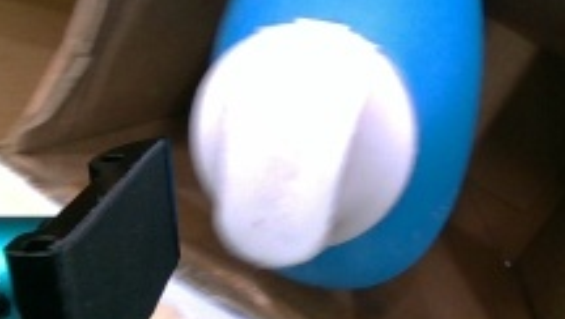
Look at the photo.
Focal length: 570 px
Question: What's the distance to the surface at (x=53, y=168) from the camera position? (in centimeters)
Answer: about 13.0 centimeters

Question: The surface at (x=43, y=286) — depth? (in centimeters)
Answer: about 6.9 centimeters

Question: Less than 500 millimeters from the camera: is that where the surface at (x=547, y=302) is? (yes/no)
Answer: yes

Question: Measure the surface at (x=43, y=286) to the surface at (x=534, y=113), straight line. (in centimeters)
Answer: about 23.6 centimeters

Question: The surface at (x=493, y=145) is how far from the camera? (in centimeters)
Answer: about 26.0 centimeters

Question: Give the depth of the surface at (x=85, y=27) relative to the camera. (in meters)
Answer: about 0.119 meters

